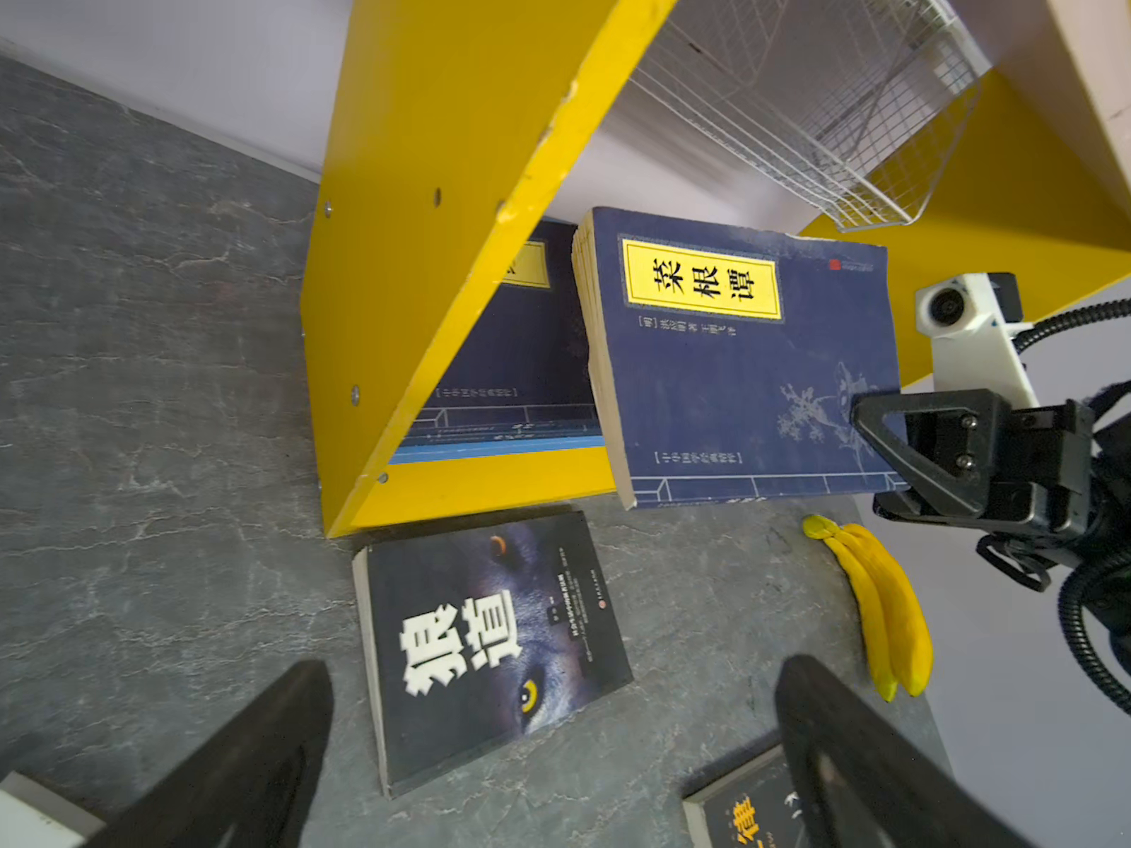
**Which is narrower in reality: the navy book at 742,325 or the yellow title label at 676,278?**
The yellow title label

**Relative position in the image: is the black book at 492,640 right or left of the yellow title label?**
Left

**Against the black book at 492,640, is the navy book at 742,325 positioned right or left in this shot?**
Right

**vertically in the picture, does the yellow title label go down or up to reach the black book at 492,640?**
Down

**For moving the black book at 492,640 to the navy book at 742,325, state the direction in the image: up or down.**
Up

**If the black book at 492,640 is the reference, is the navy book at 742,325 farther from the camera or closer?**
Closer

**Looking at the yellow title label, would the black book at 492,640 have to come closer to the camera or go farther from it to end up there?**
Closer

